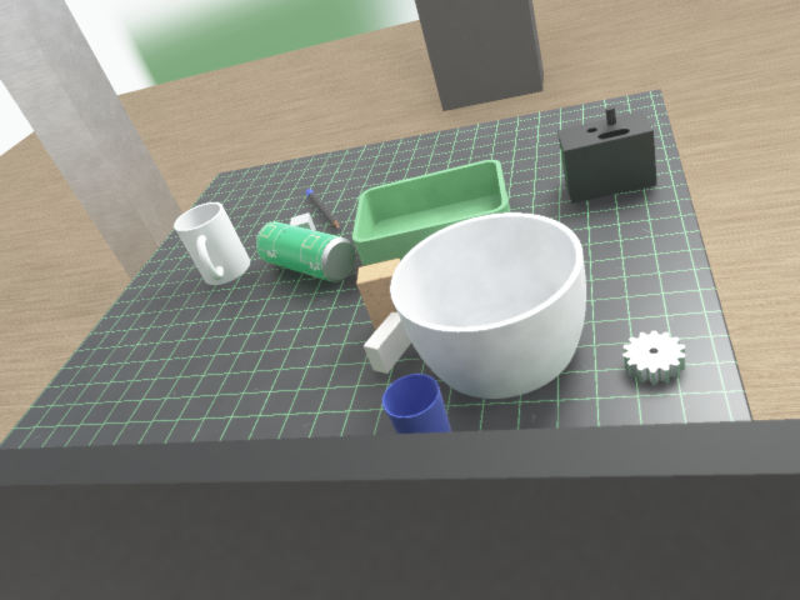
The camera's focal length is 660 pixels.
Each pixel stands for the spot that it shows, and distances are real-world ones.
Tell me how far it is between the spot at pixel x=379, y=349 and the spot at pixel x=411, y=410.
Roughly 8.0 cm
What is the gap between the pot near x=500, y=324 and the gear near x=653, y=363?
Roughly 3.6 cm
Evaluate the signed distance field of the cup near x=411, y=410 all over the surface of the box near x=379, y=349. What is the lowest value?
Roughly 7.5 cm
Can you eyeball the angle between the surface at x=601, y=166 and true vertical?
Roughly 0 degrees
